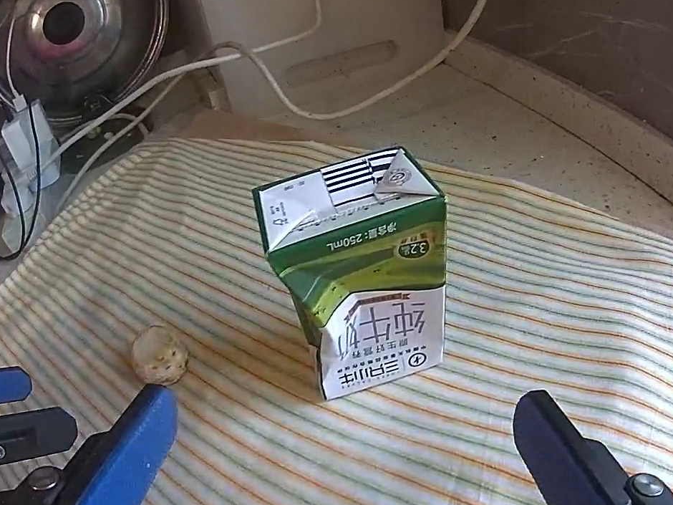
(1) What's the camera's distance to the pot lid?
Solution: 45.0 centimetres
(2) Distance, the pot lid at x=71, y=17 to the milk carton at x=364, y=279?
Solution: 58.0 centimetres
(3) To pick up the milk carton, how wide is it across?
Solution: 6.0 centimetres
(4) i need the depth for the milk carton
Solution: 16.2 centimetres
